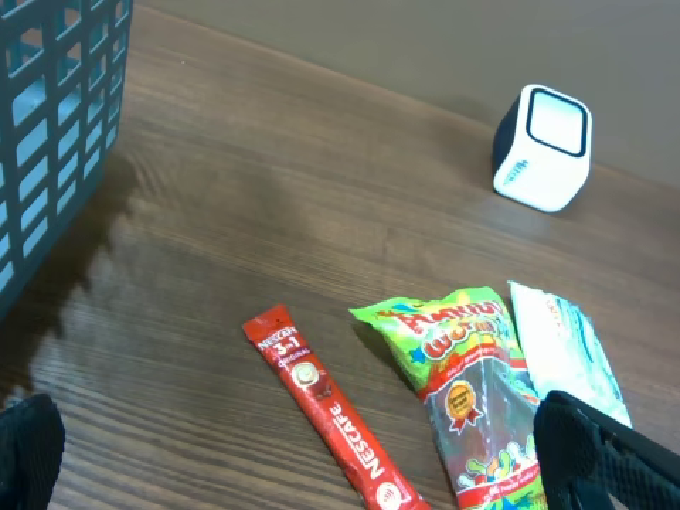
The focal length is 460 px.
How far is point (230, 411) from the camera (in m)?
0.279
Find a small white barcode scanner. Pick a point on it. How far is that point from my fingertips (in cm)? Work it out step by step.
Where the fingertips would meet: at (296, 418), depth ≈ 9.5 cm
Small white barcode scanner: at (541, 143), depth ≈ 48.9 cm
Forward = object depth - fingertip depth = 48.9 - 9.5 = 39.4 cm
Right of the fingertips ≈ 25.8 cm
Down from the fingertips ≈ -15.4 cm
Distance = √(forward² + right² + down²) = √(39.4² + 25.8² + (-15.4)²) = 49.5 cm
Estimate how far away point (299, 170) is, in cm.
45.2
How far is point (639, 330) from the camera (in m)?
0.430
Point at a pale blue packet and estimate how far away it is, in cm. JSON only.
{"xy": [570, 369], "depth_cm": 33.4}
